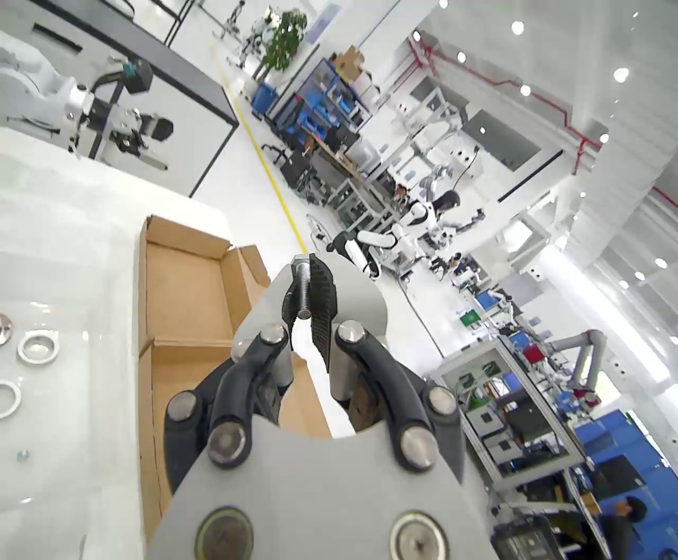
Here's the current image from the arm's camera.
lens-to-point at 585,432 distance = 2.23 metres
the point at 458,70 distance from viewpoint = 4.76 metres
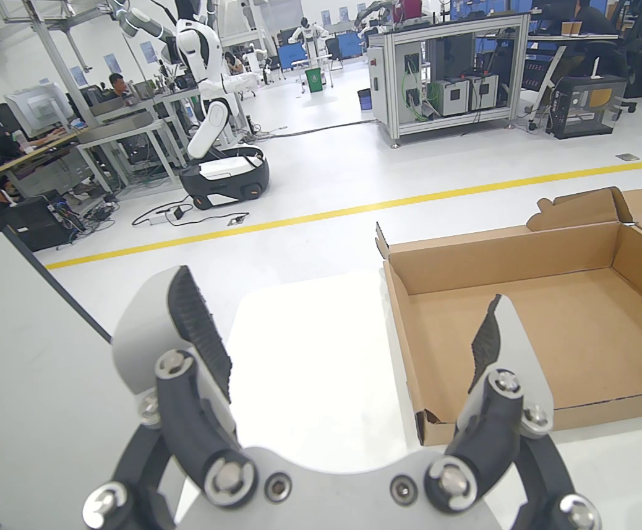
lens-to-point at 439,314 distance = 0.38 metres
the point at 212,62 distance from viewpoint = 2.13 metres
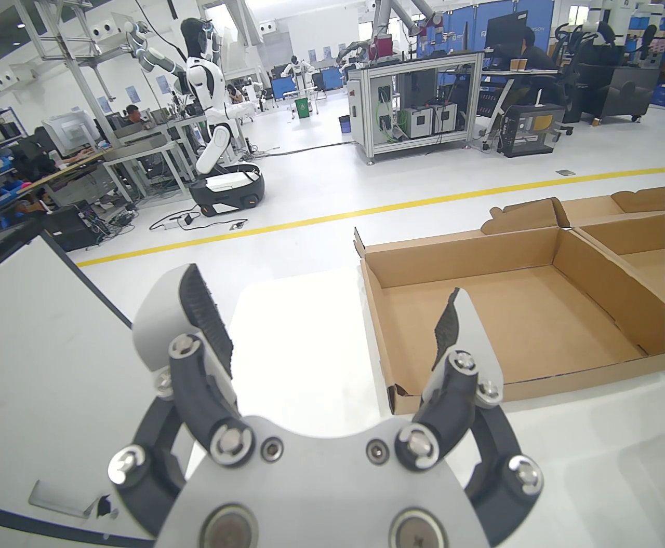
lens-to-point at 481,31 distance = 2.37 metres
the point at 313,104 distance from viewpoint = 5.81 metres
